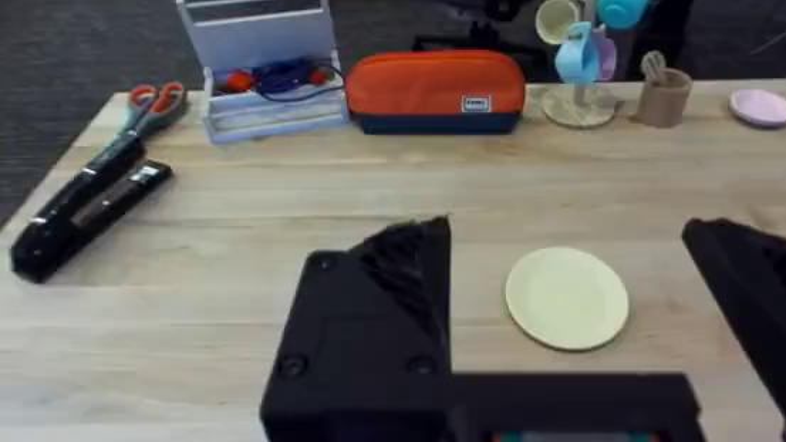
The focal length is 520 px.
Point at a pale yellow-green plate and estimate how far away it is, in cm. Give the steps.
Pixel: (569, 296)
Edge pixels: (510, 270), (623, 327)
Span in the image = √((623 − 510)² + (327 − 270)²) = 127 px
True span ≈ 11.7 cm
Depth = focal length × true span / span in the image = 520 × 11.7 / 127 = 47.9 cm
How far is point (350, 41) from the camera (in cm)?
272.9
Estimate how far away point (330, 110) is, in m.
0.717
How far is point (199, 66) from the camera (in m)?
2.577
